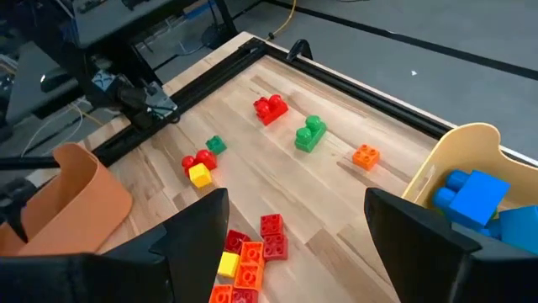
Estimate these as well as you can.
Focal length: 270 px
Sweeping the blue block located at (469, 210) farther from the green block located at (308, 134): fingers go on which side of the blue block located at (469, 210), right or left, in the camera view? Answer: left
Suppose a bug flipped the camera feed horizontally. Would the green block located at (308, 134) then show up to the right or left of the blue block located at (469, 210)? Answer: right
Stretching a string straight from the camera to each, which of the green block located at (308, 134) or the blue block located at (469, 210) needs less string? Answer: the blue block
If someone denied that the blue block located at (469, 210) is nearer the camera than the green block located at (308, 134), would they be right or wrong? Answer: wrong
